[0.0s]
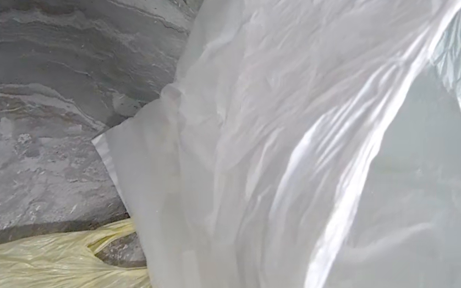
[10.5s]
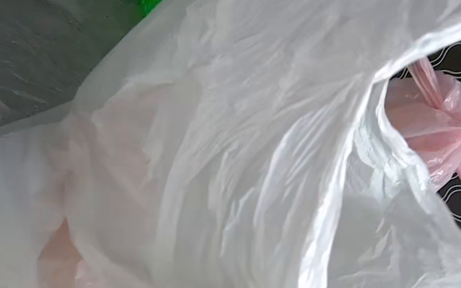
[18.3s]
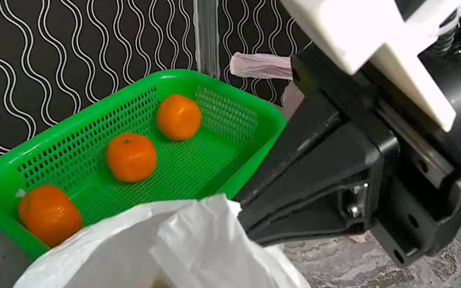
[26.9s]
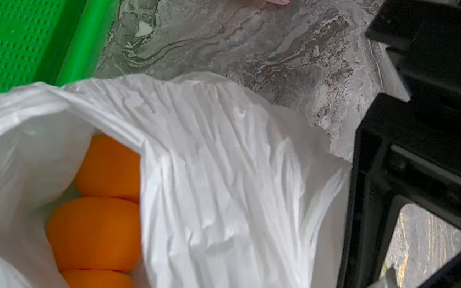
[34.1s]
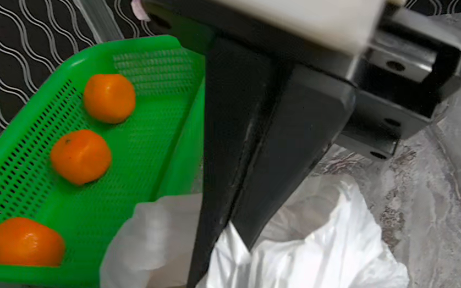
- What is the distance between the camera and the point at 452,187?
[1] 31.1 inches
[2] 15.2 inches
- [2]
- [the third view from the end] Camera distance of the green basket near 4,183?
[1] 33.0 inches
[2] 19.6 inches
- [2]
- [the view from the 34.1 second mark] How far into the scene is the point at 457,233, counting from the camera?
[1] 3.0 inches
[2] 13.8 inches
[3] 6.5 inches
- [2]
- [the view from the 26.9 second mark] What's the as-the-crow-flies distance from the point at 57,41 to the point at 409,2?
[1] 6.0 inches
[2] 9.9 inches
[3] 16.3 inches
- [3]
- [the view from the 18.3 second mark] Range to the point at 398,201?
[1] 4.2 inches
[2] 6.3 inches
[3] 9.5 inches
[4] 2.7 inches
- [2]
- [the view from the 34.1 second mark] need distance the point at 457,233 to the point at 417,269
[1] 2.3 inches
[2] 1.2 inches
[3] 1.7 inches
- [1]
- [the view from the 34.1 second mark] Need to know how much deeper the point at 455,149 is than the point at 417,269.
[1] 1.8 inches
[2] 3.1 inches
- [2]
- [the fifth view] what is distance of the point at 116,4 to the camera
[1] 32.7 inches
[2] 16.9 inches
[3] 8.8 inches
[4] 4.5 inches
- [1]
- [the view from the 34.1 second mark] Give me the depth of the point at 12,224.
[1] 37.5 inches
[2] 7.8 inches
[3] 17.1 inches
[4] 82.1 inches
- [3]
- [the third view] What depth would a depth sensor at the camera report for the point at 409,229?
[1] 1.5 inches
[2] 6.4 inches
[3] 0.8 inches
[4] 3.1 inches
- [2]
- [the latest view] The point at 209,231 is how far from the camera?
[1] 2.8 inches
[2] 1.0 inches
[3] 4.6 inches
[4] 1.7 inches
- [3]
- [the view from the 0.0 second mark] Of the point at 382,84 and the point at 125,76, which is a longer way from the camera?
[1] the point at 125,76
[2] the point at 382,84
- [1]
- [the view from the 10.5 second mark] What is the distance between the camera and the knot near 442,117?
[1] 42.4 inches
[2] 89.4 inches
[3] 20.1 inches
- [3]
